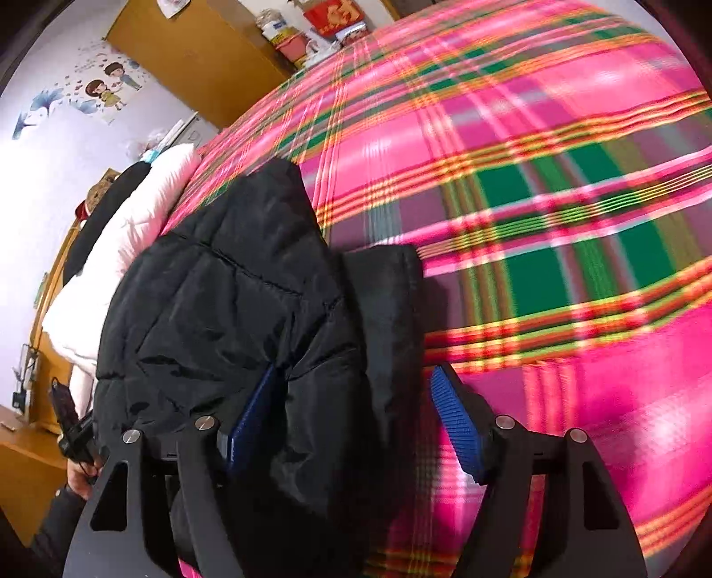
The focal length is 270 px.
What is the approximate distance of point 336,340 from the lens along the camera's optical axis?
0.12m

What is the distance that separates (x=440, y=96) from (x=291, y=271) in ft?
0.89

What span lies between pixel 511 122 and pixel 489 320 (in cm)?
17.9

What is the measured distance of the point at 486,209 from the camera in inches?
6.34

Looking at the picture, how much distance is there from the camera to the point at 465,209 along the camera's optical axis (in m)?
0.17

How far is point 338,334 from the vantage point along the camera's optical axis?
122 millimetres

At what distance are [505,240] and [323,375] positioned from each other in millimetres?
130

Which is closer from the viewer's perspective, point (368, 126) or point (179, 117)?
point (368, 126)

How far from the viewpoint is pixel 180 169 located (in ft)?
2.60

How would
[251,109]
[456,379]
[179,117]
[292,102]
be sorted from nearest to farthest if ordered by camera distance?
1. [456,379]
2. [292,102]
3. [251,109]
4. [179,117]

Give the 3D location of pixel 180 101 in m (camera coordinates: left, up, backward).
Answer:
(1.482, 1.678, -1.508)

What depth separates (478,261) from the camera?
0.501ft

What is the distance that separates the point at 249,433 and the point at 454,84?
0.37 metres

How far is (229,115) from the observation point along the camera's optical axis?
5.763 feet

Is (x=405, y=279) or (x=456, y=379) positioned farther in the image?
(x=405, y=279)

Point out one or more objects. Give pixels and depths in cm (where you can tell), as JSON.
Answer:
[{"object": "jacket", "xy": [232, 303]}, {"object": "bedspread", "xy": [556, 222], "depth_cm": 12.9}]

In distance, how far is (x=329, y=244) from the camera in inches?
9.10

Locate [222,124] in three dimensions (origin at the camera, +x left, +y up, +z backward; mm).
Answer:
(1156, 1517, -1825)
